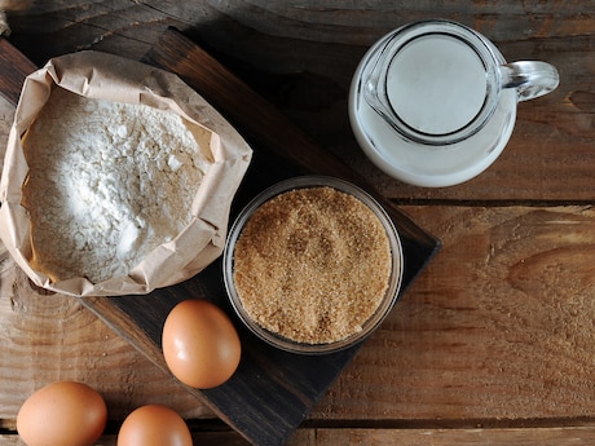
The distance from the camera to the bowl of brown sugar at (313, 265) is 75.2 centimeters.
Width-wise, the glass jar of milk at (440, 101) comes in at 11.9 centimeters.
The estimated width of the bowl of brown sugar at (313, 265) is 10.7 centimeters.
A grasp on the glass jar handle at (529, 78) requires a jaw opening of about 2.1 centimeters.
The glass bowl at (369, 321) measures 10.8 centimeters across.
The distance from the camera to the glass jar of milk at (440, 101) is 71.3 centimeters.
